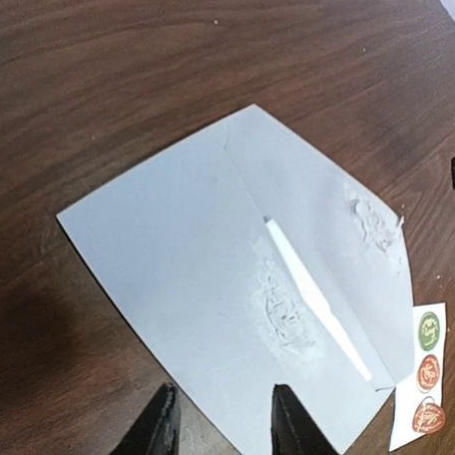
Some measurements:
### Along the approach direction, how far is the envelope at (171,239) past the fingertips?
8.6 cm

### How far must the arm move sideways so the gripper is aligned with the envelope?
left: 2.7 cm

### In the gripper frame, how far must I translate up or down so I'm aligned with the envelope?
up: 1.1 cm

